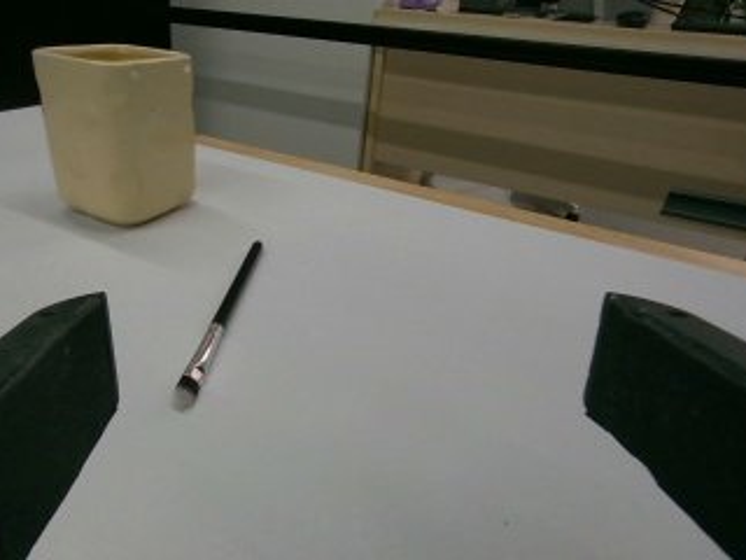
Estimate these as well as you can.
**How far away does the thin black pen seen at (196, 369) sit from the point where this was shot (m)?**
0.223 m.

**From this vantage point, how far off is the cup seen at (115, 87) (m)?**
0.305 m.

**Not the pixel distance, the real one: how far is the thin black pen seen at (196, 369) from the cup seen at (115, 87) (m)?**
0.188 m.

**Please work out how wide the cup seen at (115, 87) is. Use m.**
0.098 m.

